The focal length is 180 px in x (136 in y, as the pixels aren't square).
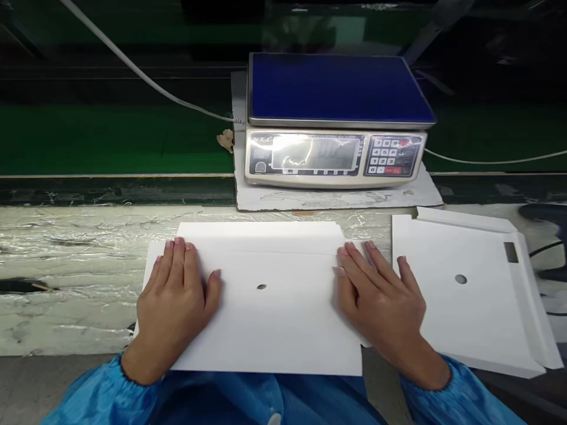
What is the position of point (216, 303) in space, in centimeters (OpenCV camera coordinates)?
(-9.1, 16.3, 24.1)

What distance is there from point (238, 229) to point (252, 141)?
0.190 meters

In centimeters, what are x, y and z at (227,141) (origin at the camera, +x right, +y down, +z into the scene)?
(-12.8, -21.5, 40.2)

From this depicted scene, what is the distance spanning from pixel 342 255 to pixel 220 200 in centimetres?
24.6

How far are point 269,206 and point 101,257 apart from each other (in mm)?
327

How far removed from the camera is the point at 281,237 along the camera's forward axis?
0.310 metres

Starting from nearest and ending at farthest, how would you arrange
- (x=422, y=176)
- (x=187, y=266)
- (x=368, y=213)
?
(x=187, y=266), (x=368, y=213), (x=422, y=176)

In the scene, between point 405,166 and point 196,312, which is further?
point 405,166

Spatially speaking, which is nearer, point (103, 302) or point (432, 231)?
point (103, 302)

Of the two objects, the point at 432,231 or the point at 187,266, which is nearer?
the point at 187,266

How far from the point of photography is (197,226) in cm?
28.2

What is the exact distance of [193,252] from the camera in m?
0.261

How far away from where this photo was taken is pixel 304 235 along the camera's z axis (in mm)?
319

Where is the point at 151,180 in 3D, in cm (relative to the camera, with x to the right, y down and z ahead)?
(-26.9, -8.6, 32.9)

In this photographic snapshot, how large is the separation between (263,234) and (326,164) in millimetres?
187

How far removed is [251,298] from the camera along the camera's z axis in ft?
0.893

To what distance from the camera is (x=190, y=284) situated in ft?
0.735

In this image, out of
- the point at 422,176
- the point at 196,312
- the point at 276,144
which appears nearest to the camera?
the point at 196,312

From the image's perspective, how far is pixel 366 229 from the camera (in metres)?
0.395

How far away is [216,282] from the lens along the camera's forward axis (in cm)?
25.2

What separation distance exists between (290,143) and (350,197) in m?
0.183

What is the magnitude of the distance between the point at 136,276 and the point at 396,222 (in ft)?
1.625

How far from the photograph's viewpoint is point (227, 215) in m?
0.337
